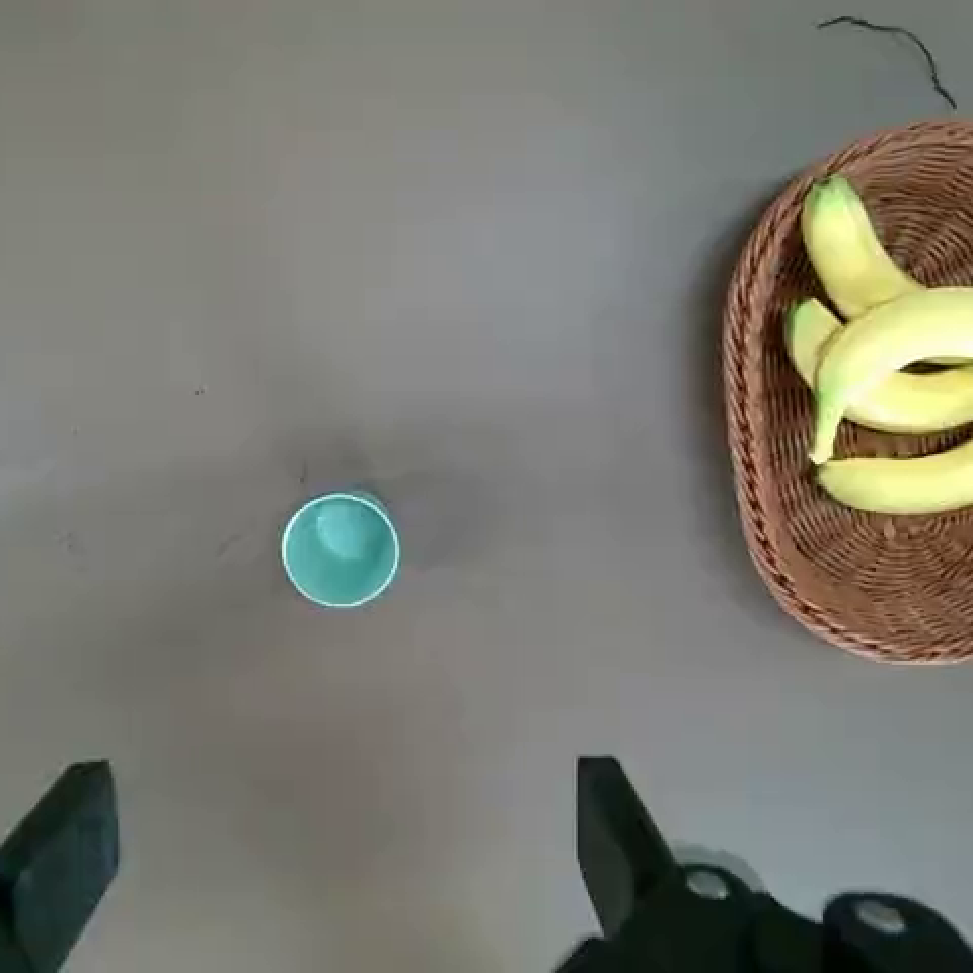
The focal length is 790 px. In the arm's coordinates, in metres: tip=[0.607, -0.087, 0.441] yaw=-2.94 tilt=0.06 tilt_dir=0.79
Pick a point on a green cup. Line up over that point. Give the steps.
Green cup: at (337, 550)
Spot straight below the gripper: (416, 474)
Gap right in the picture ≈ -0.061 m
Gap up in the picture ≈ -0.057 m
Picture right, in the arm's axes = (cos(yaw), sin(yaw)) = (cos(-2.94), sin(-2.94)) = (-0.980, -0.200)
Picture up, in the arm's axes = (-sin(yaw), cos(yaw)) = (0.200, -0.980)
Move = gap right × picture right + gap up × picture up = -0.061 × (-0.980, -0.200) + (-0.057) × (0.200, -0.980) = (0.048, 0.068) m
Goal = tip + move = (0.607, -0.087) + (0.048, 0.068) = (0.655, -0.019) m
Distance to move = √(0.048² + 0.068²) = 0.083 m
Lined up to begin with (within 0.02 m)? 0.083 ≥ 0.02, so no
